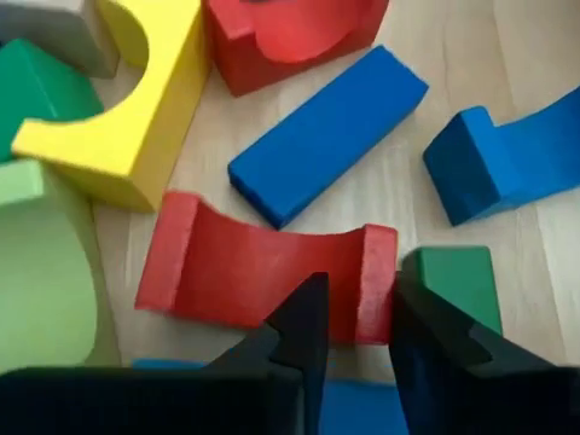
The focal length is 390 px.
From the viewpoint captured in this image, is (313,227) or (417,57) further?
(417,57)

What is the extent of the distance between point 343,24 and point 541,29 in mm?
90

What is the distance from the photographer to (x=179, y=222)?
10.1 cm

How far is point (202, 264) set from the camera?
0.354 ft

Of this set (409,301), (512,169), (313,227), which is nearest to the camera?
(409,301)

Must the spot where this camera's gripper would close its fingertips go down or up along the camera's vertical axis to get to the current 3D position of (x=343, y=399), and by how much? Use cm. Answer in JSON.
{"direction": "down", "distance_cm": 2.8}

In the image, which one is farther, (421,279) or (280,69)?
(280,69)

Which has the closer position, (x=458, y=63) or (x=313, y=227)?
(x=313, y=227)

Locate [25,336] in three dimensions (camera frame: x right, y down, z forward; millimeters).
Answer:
(-64, 29, 99)

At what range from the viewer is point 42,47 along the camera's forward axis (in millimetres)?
125

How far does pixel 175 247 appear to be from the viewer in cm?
9.9

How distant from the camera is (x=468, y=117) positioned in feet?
0.35

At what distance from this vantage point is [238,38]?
11.2cm

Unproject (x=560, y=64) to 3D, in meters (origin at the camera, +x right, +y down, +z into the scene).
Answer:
(0.110, -0.062, 0.150)

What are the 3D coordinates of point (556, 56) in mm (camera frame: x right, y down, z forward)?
(109, -66, 151)

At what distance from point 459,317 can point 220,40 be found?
100mm

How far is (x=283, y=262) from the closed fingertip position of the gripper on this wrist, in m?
0.02

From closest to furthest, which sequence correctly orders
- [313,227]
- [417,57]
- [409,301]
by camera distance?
1. [409,301]
2. [313,227]
3. [417,57]

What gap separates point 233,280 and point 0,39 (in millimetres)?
101

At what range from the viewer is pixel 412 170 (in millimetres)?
132

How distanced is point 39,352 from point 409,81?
0.13m

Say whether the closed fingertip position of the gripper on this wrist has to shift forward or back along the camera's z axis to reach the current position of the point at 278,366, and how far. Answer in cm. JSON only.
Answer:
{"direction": "back", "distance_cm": 4.9}

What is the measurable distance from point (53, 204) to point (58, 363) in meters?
0.04

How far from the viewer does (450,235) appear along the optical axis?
0.13 m

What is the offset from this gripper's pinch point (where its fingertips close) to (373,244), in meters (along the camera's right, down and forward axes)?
(0.002, -0.012, -0.010)

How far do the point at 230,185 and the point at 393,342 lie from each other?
2.68 inches

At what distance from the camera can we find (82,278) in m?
0.10
